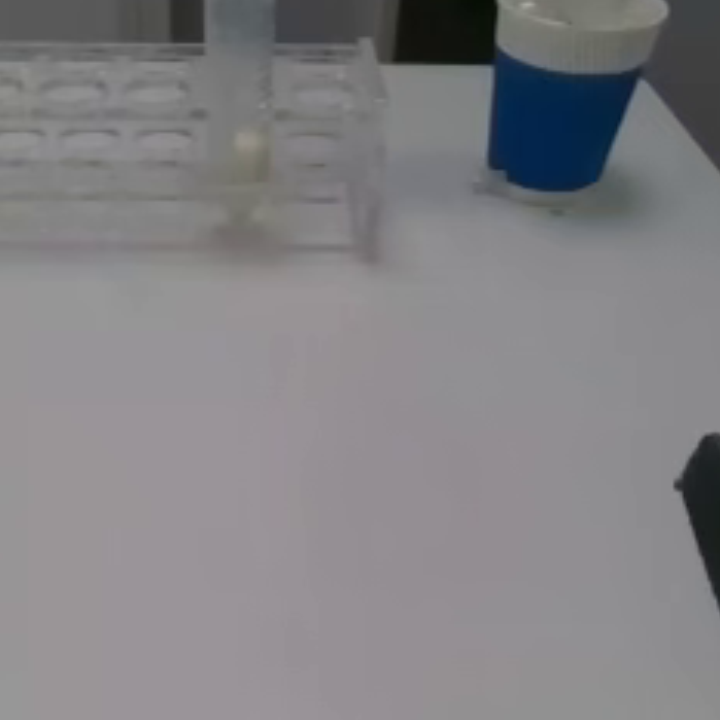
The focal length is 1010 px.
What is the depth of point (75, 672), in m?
0.30
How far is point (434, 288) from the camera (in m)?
0.45
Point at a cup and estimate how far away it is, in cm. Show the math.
Position in the image: (579, 26)
Edges: (495, 84), (631, 94)
Size in the image = sqrt((631 - 495)^2 + (94 - 84)^2) = 136 px
Physical size: about 6.3 cm
Distance from the camera = focal length * physical size / size in the image = 1010 * 6.3 / 136 = 46.8 cm
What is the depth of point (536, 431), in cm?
37.8
